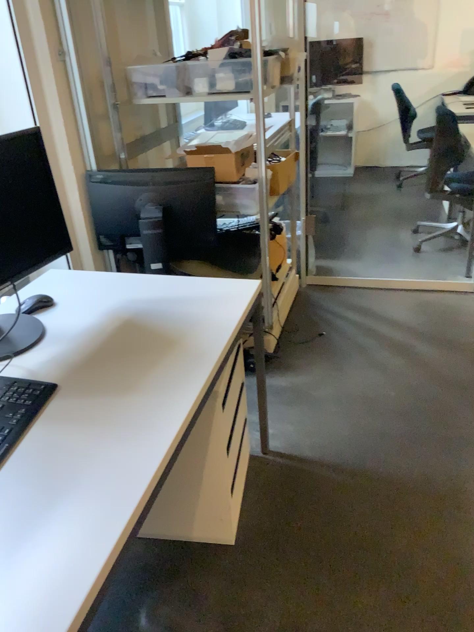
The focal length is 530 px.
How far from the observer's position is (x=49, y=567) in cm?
82

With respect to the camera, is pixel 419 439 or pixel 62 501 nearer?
pixel 62 501

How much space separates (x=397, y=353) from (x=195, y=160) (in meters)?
1.34

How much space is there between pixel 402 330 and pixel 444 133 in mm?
1468

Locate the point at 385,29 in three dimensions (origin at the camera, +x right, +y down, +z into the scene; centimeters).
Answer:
(75, -140, 264)

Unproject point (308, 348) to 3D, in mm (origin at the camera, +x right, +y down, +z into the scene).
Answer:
(375, 201, 2719)

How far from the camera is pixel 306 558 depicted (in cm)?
162

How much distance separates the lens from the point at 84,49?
2.30 metres

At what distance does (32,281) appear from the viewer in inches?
73.3

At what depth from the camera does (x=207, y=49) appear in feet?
7.64

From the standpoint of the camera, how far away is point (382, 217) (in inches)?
174

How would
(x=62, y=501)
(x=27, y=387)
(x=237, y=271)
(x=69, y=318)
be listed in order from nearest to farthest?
(x=62, y=501) < (x=27, y=387) < (x=69, y=318) < (x=237, y=271)

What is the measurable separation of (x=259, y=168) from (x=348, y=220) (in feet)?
7.20

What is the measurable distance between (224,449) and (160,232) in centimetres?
105

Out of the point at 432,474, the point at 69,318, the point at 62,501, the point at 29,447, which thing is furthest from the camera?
the point at 432,474

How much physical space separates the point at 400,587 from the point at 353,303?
5.92ft

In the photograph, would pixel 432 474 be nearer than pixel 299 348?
Yes

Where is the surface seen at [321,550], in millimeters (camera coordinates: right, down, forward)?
(265, 752, 1642)

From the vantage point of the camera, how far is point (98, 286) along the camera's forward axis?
176 cm

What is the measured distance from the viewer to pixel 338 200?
484 cm

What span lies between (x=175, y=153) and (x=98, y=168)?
0.43m

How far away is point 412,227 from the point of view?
4195 mm

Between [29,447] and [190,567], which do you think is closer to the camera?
[29,447]
